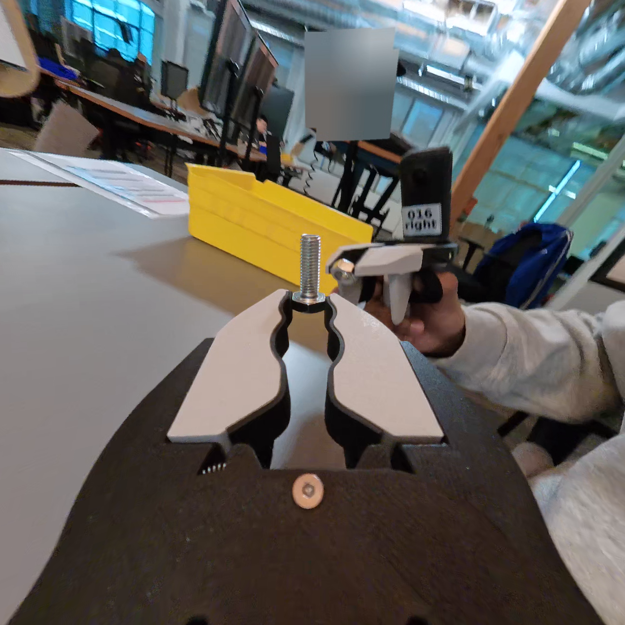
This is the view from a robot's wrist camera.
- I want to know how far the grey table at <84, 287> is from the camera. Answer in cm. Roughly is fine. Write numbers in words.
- Twenty-five centimetres
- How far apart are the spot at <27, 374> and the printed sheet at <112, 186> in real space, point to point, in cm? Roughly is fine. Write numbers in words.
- Forty-eight centimetres
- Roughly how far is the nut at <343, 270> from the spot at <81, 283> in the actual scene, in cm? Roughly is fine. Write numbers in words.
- Twenty-five centimetres
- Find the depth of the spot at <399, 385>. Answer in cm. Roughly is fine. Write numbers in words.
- Eight centimetres
